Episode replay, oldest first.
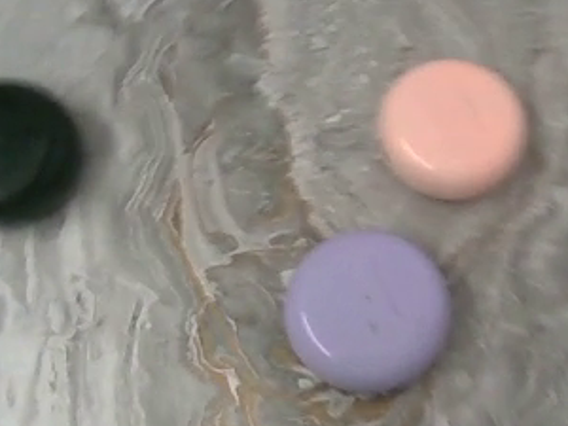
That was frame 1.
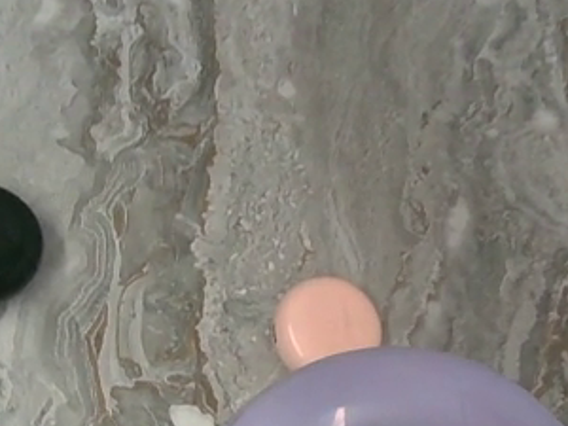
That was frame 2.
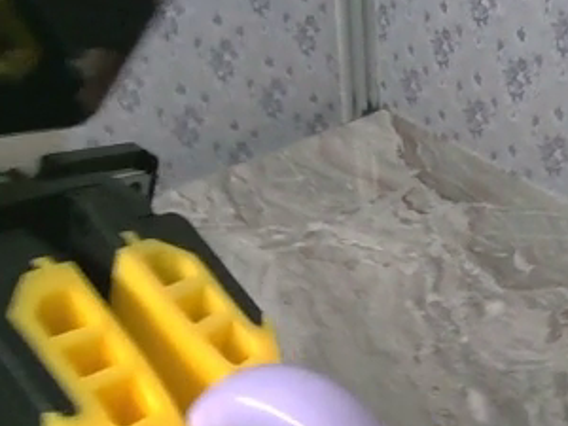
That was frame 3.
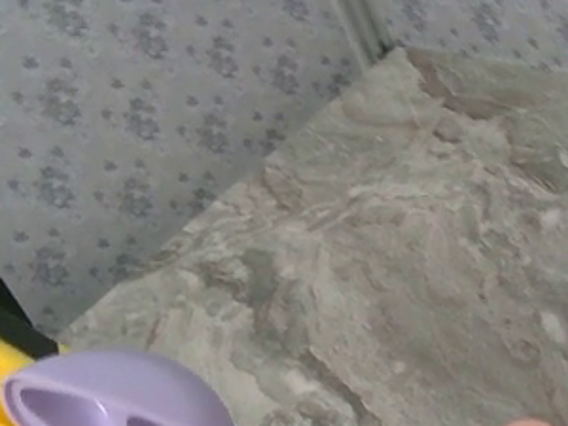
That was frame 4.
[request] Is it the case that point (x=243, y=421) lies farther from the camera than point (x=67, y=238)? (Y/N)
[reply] N.
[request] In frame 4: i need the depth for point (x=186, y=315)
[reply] It's roughly 0.698 meters from the lens.
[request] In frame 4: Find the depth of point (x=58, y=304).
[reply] I'd estimate 0.839 meters.
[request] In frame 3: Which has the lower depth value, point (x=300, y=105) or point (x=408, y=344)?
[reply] It's point (x=408, y=344).
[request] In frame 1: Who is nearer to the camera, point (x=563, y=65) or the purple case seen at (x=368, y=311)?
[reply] The purple case seen at (x=368, y=311), by the look of it.
